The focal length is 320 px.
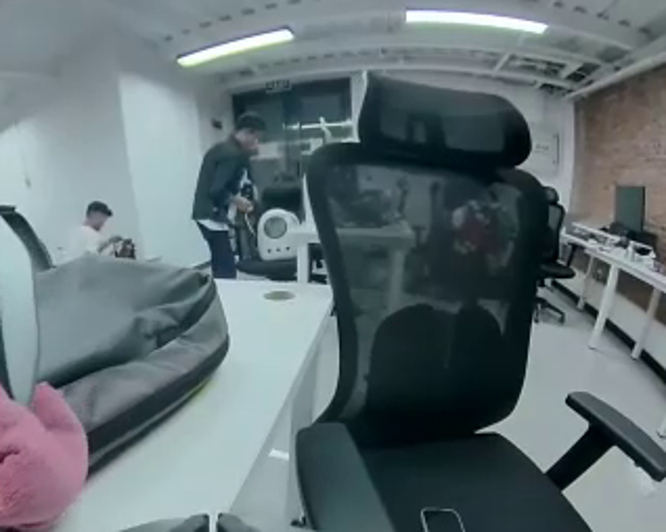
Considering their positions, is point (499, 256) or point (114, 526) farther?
point (499, 256)

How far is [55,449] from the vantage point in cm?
7.1

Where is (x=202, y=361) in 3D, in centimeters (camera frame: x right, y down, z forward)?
(-11.0, 7.9, 24.7)

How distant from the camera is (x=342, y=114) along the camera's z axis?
16.065 feet

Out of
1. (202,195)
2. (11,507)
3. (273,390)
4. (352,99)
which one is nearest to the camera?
(11,507)

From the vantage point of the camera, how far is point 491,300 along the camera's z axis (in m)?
0.645

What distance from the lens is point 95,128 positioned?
274.1 centimetres

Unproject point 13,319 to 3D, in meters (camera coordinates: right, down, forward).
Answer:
(-0.129, 0.013, 0.087)

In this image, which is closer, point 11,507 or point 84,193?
point 11,507

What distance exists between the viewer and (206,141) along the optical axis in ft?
13.907

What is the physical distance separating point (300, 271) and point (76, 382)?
64.55 inches

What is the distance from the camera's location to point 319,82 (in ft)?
15.858

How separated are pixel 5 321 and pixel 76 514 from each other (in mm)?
131

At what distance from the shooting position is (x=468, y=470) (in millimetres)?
592

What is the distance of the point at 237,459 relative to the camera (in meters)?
0.181

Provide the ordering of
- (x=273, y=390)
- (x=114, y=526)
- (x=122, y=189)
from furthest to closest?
(x=122, y=189), (x=273, y=390), (x=114, y=526)

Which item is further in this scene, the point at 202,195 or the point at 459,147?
the point at 202,195

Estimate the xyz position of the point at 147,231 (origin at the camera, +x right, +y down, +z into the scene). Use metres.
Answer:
(-1.895, -0.467, 3.048)

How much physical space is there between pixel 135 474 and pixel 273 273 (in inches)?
92.47

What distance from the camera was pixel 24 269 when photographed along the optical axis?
0.330 feet

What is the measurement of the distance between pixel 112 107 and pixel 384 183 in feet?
11.088

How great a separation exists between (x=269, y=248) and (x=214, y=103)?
3219 mm

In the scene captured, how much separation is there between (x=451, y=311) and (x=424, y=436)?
0.953 ft
